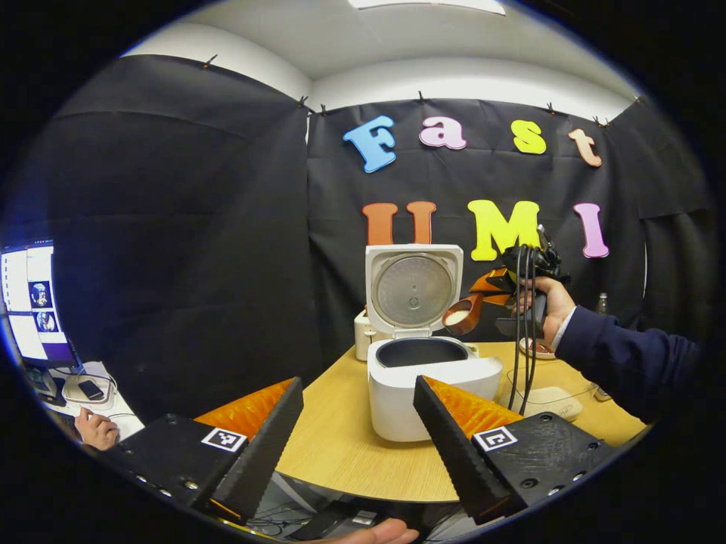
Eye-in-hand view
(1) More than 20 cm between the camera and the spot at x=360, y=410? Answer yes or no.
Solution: Yes
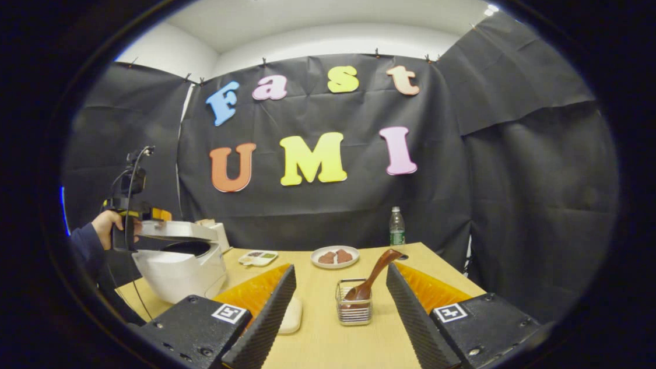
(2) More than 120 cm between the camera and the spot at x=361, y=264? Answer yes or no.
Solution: No
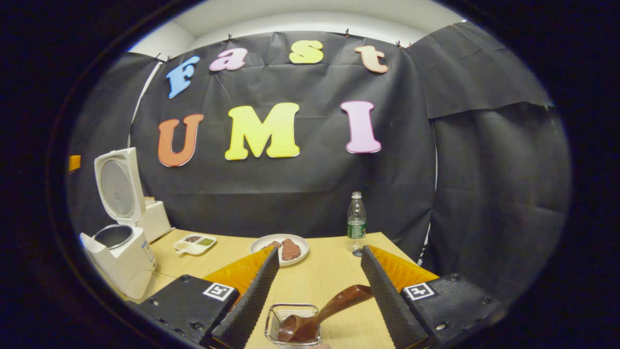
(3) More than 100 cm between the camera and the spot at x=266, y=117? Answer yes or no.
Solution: No
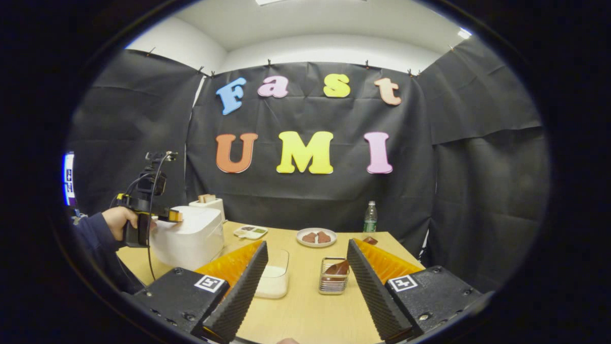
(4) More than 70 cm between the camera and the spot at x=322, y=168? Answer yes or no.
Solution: Yes
